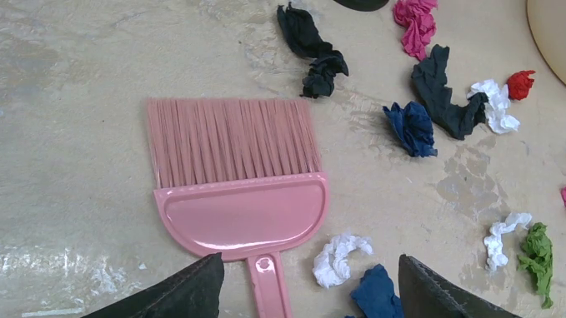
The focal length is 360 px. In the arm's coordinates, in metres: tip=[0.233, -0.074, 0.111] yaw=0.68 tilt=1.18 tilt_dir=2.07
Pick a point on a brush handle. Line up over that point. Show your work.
Brush handle: at (263, 264)
Spot straight below the gripper: (250, 280)
Offset right in the image ≈ 0.009 m
Offset up in the image ≈ 0.012 m
Image right, in the arm's axes = (cos(yaw), sin(yaw)) = (cos(0.68), sin(0.68)) = (0.778, 0.629)
Image up, in the arm's axes = (-sin(yaw), cos(yaw)) = (-0.629, 0.778)
Move = offset right × image right + offset up × image up = 0.009 × (0.778, 0.629) + 0.012 × (-0.629, 0.778) = (-0.001, 0.015) m
Goal = tip + move = (0.233, -0.074) + (-0.001, 0.015) = (0.232, -0.059) m
Distance to move = √((-0.001)² + 0.015²) = 0.015 m
Lined up before the move (within 0.02 m)? 0.015 < 0.02, so yes
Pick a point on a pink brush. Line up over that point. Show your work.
Pink brush: at (242, 195)
Spot straight below the gripper: (250, 280)
Offset right in the image ≈ -0.010 m
Offset up in the image ≈ 0.059 m
Image right, in the arm's axes = (cos(yaw), sin(yaw)) = (cos(0.68), sin(0.68)) = (0.778, 0.629)
Image up, in the arm's axes = (-sin(yaw), cos(yaw)) = (-0.629, 0.778)
Move = offset right × image right + offset up × image up = -0.010 × (0.778, 0.629) + 0.059 × (-0.629, 0.778) = (-0.045, 0.040) m
Goal = tip + move = (0.233, -0.074) + (-0.045, 0.040) = (0.188, -0.034) m
Distance to move = √((-0.045)² + 0.040²) = 0.060 m
Lined up before the move (within 0.02 m)? 0.060 ≥ 0.02, so no
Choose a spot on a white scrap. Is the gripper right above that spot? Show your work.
White scrap: at (333, 272)
Spot straight below the gripper: (250, 280)
Offset right in the image ≈ 0.057 m
Offset up in the image ≈ 0.008 m
Image right, in the arm's axes = (cos(yaw), sin(yaw)) = (cos(0.68), sin(0.68)) = (0.778, 0.629)
Image up, in the arm's axes = (-sin(yaw), cos(yaw)) = (-0.629, 0.778)
Move = offset right × image right + offset up × image up = 0.057 × (0.778, 0.629) + 0.008 × (-0.629, 0.778) = (0.039, 0.042) m
Goal = tip + move = (0.233, -0.074) + (0.039, 0.042) = (0.272, -0.032) m
Distance to move = √(0.039² + 0.042²) = 0.057 m
Lined up (within 0.02 m)? 0.057 ≥ 0.02, so no
